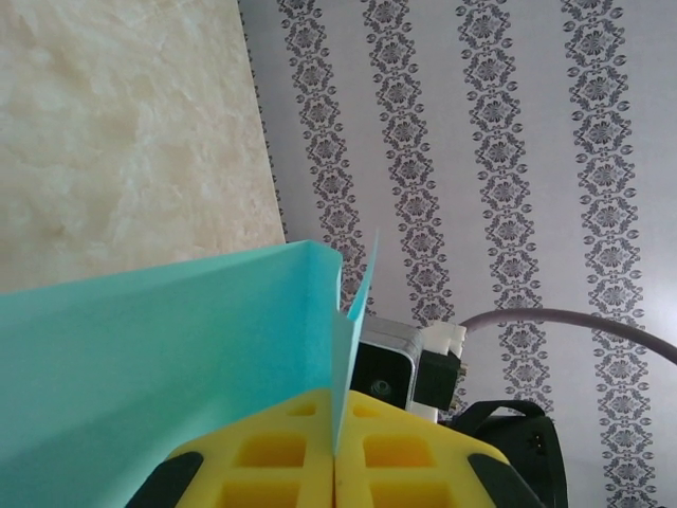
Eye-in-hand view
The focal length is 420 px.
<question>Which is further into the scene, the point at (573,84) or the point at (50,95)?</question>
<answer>point at (573,84)</answer>
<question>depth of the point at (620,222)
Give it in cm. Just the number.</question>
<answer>59.1</answer>
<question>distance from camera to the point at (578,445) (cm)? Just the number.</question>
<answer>67.5</answer>
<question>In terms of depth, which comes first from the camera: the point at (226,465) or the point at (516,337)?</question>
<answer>point at (226,465)</answer>
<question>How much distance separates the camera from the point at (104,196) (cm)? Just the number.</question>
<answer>34.1</answer>
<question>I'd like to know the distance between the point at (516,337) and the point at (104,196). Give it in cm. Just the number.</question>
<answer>61.4</answer>
